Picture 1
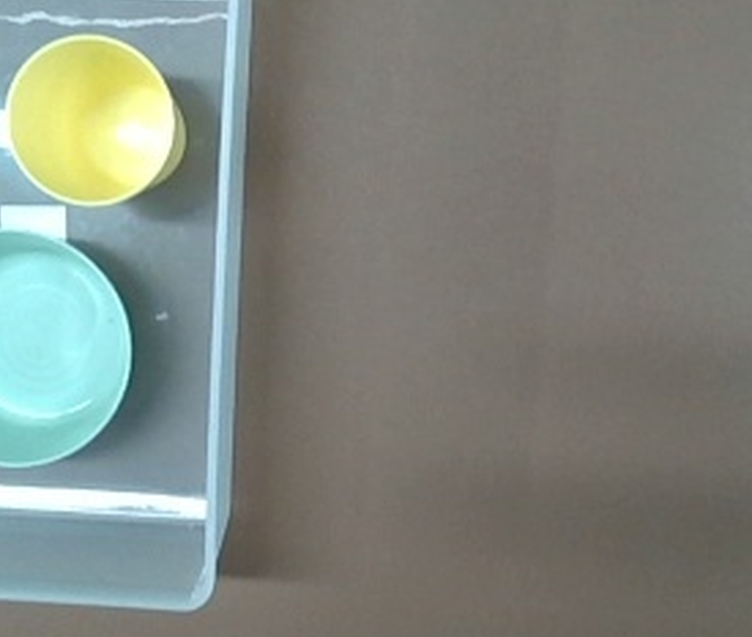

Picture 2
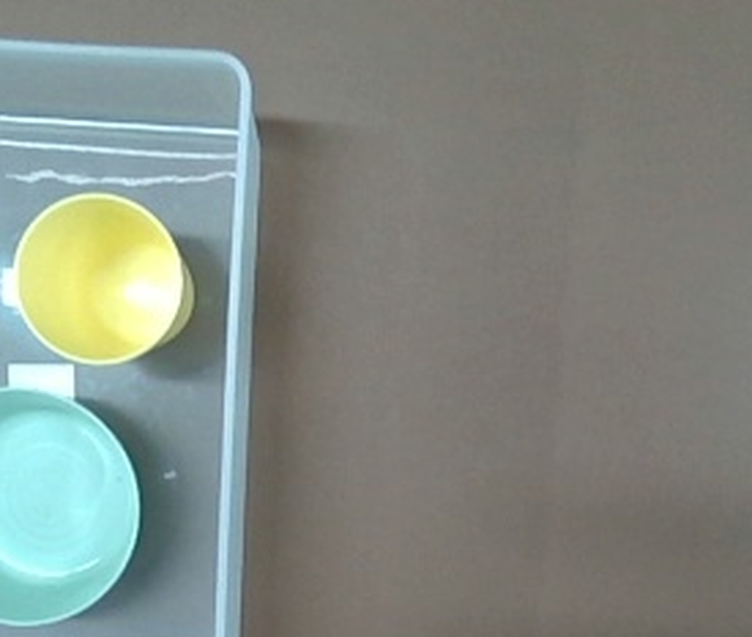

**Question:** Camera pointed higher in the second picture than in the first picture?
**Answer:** yes

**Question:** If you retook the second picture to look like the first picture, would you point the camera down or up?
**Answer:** down

